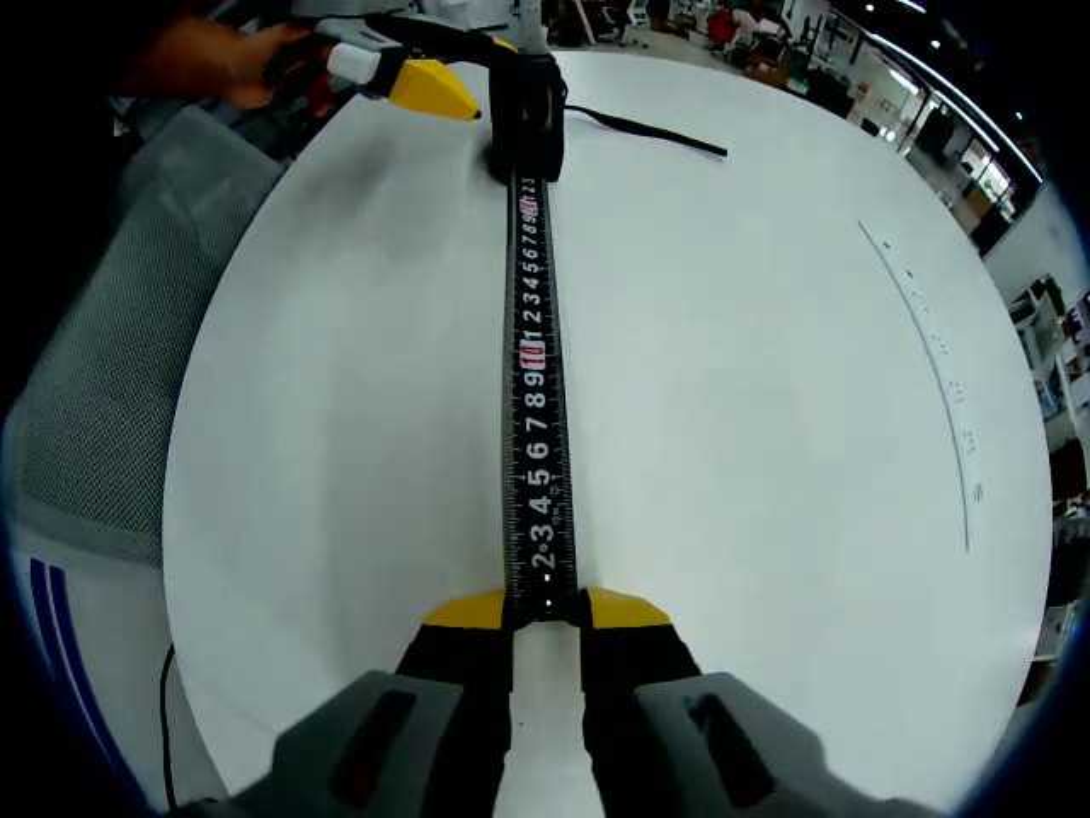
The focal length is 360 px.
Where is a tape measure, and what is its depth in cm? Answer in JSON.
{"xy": [539, 532], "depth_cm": 11.4}
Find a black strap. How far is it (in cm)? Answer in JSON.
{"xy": [619, 123], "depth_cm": 21.8}
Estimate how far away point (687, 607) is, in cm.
12.0
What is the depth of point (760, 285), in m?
0.167
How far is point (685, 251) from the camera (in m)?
0.174
